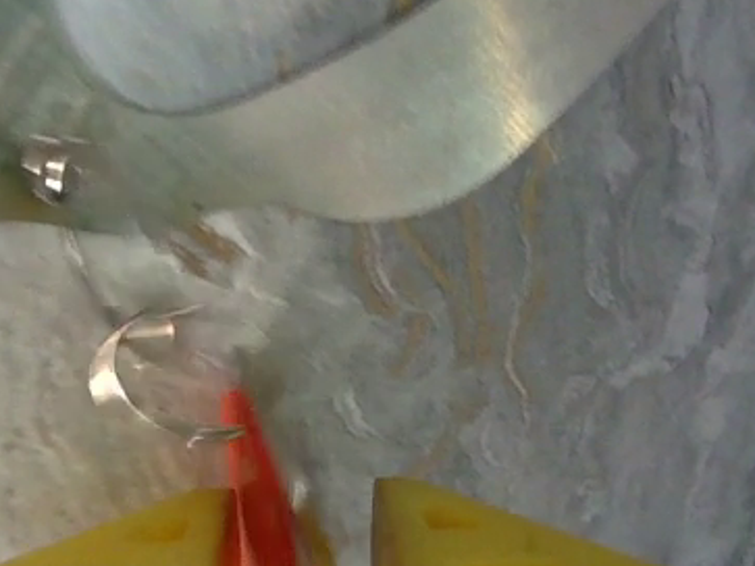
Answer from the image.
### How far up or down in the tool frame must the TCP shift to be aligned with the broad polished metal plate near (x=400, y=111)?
up by 4.4 cm

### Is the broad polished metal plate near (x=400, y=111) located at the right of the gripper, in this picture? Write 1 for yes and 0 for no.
1

